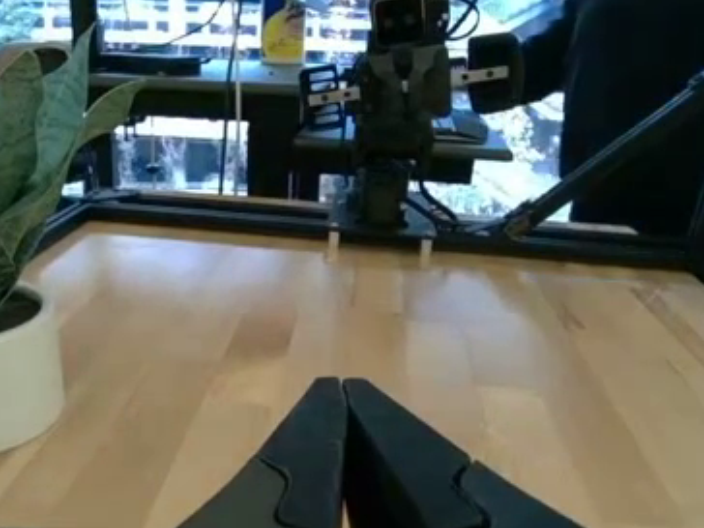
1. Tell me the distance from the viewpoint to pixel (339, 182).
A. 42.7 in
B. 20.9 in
A.
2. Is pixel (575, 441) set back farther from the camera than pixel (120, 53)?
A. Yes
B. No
B.
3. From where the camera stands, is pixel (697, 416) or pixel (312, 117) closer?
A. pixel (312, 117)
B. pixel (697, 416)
B.
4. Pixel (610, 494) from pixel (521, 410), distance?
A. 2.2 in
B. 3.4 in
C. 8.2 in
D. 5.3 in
B.
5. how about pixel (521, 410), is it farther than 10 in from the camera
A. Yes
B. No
A.
